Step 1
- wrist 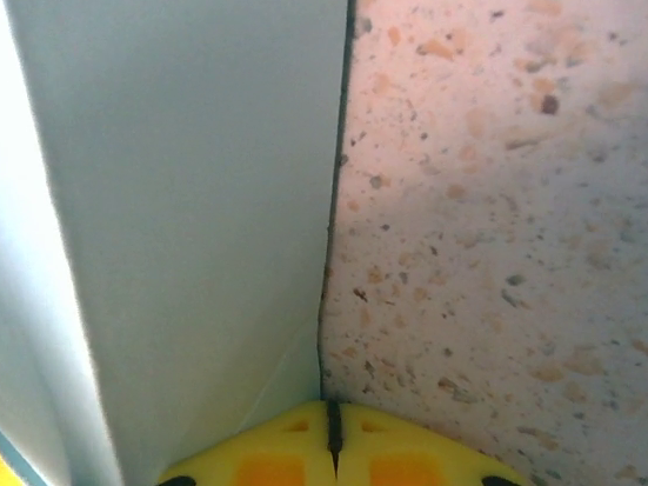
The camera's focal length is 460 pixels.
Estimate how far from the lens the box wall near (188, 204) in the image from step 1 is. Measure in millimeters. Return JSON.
{"result_mm": 56}

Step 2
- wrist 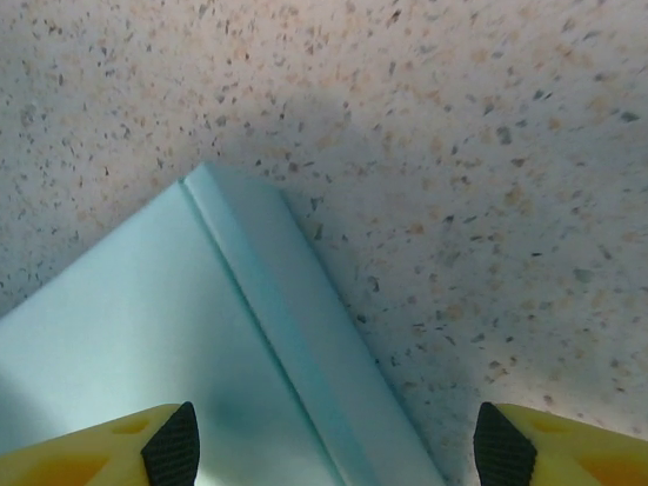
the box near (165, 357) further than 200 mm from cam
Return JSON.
{"result": false}

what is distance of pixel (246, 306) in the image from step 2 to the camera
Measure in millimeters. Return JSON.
{"result_mm": 99}

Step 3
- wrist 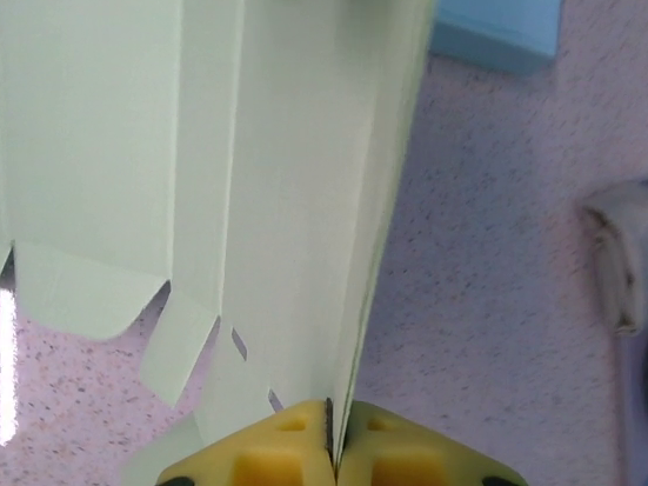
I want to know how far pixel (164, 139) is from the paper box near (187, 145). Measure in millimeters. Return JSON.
{"result_mm": 12}

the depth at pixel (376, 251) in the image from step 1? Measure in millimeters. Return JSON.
{"result_mm": 73}

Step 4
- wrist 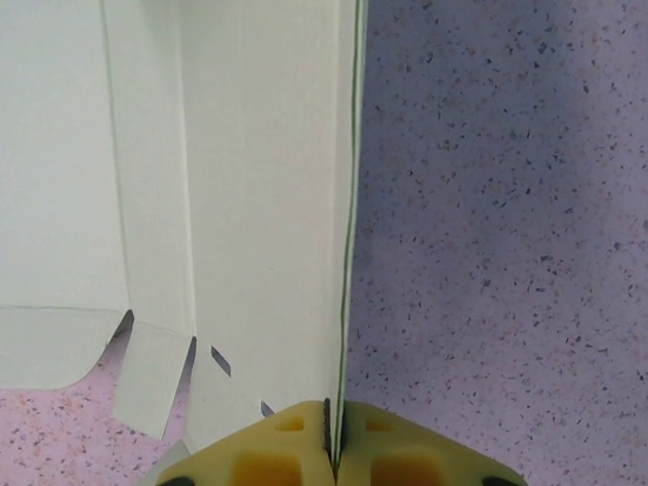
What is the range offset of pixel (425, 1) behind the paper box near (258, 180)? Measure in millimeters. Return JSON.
{"result_mm": 67}

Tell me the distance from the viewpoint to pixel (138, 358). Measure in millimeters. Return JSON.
{"result_mm": 202}

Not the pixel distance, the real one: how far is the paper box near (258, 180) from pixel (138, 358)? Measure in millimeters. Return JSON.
{"result_mm": 114}

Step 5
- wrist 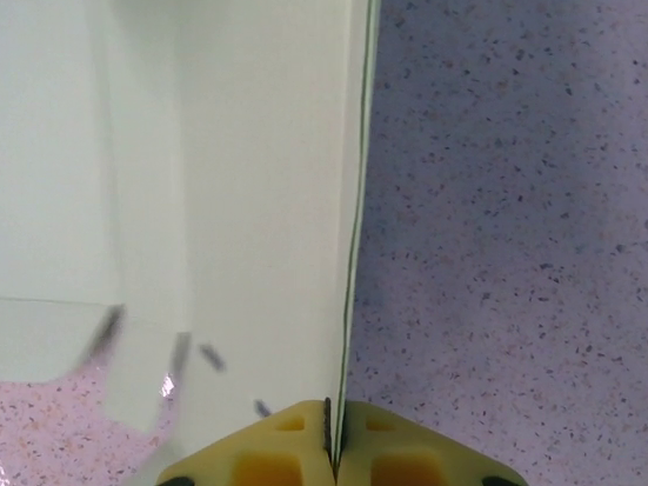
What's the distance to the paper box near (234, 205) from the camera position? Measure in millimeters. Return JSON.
{"result_mm": 192}

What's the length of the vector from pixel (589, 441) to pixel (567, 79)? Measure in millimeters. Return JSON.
{"result_mm": 178}

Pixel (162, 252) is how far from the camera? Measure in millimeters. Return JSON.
{"result_mm": 199}

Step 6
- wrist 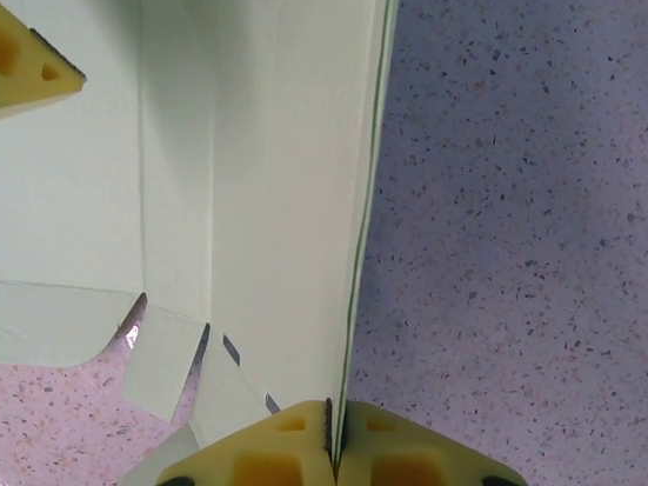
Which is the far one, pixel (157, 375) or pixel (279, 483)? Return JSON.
{"result": "pixel (157, 375)"}

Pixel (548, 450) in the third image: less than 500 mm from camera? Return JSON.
{"result": true}

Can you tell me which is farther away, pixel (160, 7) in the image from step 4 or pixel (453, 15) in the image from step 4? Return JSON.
{"result": "pixel (453, 15) in the image from step 4"}

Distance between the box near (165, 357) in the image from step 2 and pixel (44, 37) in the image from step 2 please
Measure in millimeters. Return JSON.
{"result_mm": 136}

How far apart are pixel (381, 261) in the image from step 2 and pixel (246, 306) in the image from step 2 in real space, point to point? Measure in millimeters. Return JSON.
{"result_mm": 45}

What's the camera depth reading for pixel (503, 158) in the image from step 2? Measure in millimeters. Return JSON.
{"result_mm": 118}

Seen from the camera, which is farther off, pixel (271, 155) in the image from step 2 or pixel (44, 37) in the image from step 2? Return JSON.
{"result": "pixel (44, 37) in the image from step 2"}

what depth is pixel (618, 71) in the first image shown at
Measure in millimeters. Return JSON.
{"result_mm": 47}

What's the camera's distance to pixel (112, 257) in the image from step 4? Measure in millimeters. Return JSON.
{"result_mm": 205}

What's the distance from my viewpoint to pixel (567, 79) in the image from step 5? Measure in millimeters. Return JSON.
{"result_mm": 209}

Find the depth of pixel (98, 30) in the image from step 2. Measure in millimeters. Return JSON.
{"result_mm": 161}

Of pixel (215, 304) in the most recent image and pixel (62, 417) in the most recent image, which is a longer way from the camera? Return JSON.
{"result": "pixel (62, 417) in the most recent image"}

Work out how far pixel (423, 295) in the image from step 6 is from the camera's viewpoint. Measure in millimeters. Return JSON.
{"result_mm": 221}

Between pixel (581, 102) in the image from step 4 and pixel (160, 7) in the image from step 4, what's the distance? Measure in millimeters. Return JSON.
{"result_mm": 188}

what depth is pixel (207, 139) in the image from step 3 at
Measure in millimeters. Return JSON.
{"result_mm": 180}

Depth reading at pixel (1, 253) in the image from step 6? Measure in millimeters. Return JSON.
{"result_mm": 207}

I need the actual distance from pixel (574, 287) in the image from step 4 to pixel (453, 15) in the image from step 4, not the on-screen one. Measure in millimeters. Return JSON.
{"result_mm": 143}

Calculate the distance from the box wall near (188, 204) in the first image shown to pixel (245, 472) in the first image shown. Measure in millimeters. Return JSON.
{"result_mm": 40}

